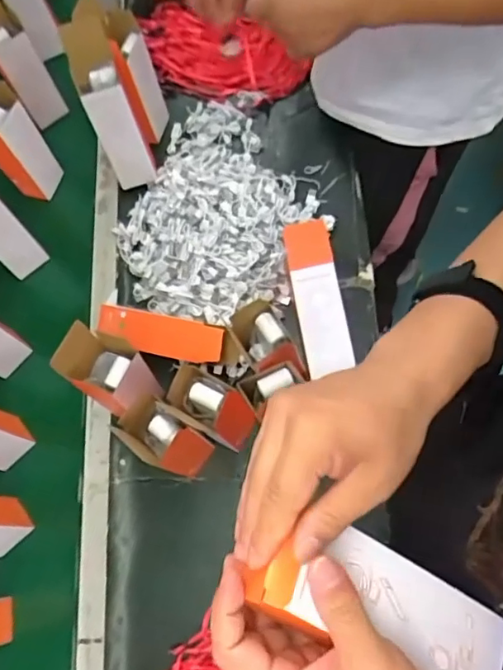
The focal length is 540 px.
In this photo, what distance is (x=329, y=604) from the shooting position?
290mm

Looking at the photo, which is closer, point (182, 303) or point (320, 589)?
point (320, 589)

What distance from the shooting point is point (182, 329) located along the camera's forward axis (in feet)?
2.417

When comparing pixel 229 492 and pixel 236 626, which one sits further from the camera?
pixel 229 492

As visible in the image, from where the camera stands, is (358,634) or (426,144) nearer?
(358,634)

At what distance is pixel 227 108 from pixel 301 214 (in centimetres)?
26.1

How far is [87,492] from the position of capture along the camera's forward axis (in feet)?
2.598

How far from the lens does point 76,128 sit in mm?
1036

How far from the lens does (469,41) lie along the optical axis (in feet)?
2.162

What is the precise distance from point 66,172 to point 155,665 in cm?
84.1

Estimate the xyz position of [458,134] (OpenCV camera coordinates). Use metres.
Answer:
(0.288, -0.281, 0.800)

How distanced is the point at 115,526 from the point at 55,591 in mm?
237

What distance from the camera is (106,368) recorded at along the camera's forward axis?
69.1 centimetres

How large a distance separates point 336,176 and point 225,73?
0.299 metres

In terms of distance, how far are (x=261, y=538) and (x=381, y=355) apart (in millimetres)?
132

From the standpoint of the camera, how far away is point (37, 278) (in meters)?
0.941

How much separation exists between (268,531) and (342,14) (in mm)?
521

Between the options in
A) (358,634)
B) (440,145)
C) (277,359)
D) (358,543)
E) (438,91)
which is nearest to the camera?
(358,634)

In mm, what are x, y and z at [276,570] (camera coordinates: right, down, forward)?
(12, 132, 298)

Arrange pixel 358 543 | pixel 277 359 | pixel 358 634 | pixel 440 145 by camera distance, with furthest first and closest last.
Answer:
1. pixel 440 145
2. pixel 277 359
3. pixel 358 543
4. pixel 358 634

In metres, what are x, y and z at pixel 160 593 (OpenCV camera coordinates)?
(-0.127, 0.355, 0.719)

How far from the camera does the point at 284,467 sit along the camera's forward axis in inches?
11.66

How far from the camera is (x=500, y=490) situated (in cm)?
36.3
